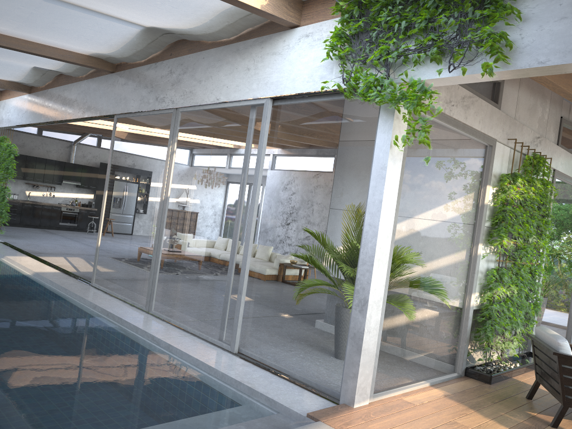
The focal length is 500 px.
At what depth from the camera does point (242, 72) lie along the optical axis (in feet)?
18.4

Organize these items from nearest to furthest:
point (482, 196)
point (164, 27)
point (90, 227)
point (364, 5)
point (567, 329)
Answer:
1. point (364, 5)
2. point (482, 196)
3. point (164, 27)
4. point (567, 329)
5. point (90, 227)

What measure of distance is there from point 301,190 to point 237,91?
1537 mm

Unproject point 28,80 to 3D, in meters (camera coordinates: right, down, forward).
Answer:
(-5.28, -2.75, 10.17)

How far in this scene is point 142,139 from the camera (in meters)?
7.15

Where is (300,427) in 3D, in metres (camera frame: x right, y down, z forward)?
(0.11, 1.54, 3.57)

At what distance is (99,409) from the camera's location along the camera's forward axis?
11.8 ft

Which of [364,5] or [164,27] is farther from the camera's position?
[164,27]

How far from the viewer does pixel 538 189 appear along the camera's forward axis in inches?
241

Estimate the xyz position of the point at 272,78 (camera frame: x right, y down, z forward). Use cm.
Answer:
(-14, -143, 522)

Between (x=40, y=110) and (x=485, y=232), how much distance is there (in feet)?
30.0

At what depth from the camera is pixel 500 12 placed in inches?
136

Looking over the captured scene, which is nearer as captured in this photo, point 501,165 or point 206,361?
point 206,361

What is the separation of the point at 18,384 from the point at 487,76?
4173 mm

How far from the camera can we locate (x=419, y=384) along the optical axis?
4891mm

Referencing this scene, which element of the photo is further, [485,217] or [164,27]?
[164,27]

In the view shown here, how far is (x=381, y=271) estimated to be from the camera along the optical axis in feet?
13.7

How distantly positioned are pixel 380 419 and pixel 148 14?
4587mm

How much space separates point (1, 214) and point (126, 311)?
7704 millimetres

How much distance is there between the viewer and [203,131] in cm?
606

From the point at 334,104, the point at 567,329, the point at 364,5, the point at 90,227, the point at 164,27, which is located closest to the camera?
the point at 364,5

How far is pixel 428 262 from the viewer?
480cm

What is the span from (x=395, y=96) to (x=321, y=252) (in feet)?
5.07
